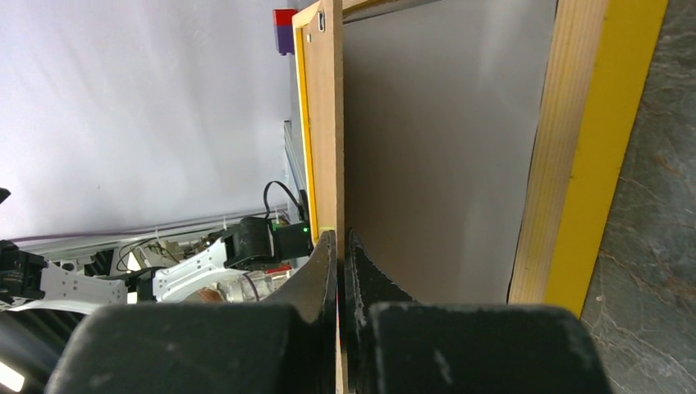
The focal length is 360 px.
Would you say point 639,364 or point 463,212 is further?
point 463,212

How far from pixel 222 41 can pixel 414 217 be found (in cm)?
58.8

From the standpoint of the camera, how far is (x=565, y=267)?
0.118 m

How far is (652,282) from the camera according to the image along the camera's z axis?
10.2cm

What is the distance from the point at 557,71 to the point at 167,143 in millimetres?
803

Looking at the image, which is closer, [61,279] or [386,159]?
[386,159]

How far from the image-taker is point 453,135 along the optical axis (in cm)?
17.8

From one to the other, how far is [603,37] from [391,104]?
154mm

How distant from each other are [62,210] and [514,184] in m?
0.979

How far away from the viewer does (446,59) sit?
171mm

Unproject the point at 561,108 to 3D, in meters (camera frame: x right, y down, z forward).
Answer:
(0.066, -0.028, 0.108)

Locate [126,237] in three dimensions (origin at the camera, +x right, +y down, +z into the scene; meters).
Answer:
(-0.566, 0.102, 0.910)

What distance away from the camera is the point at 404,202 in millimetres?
251

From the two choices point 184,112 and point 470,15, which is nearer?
point 470,15

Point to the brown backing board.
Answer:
(327,123)

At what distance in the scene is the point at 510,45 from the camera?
0.432ft

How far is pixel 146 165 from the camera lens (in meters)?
0.790

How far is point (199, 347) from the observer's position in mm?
31
